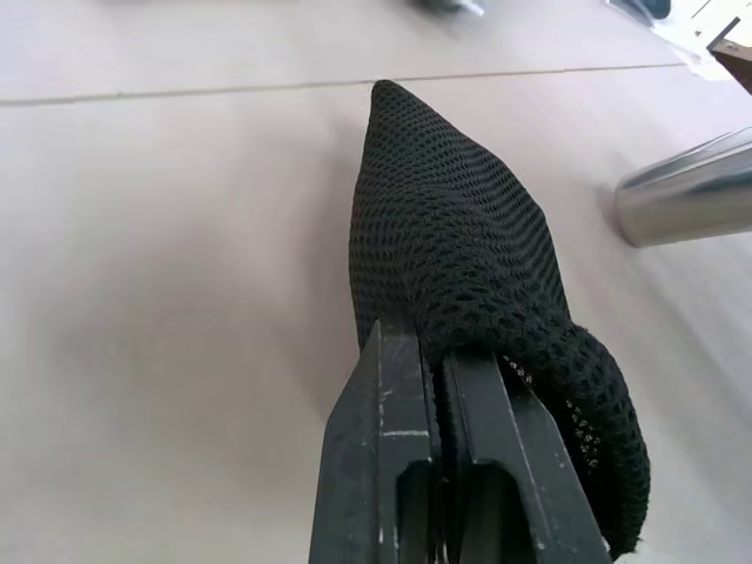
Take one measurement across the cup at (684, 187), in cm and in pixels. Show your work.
True size ~ 4.7 cm
Endpoints: (679, 154), (693, 239)
Size in the image = sqrt((693 - 679)**2 + (239 - 154)**2) = 86 px
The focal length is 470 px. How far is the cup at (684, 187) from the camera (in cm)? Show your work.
Distance from the camera = focal length * true size / size in the image = 470 * 4.7 / 86 = 25.7 cm
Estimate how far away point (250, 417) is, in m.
0.134
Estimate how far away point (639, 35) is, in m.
0.476
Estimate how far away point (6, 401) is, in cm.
11.2
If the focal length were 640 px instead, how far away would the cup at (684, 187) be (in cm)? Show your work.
Distance from the camera = focal length * true size / size in the image = 640 * 4.7 / 86 = 35.0 cm
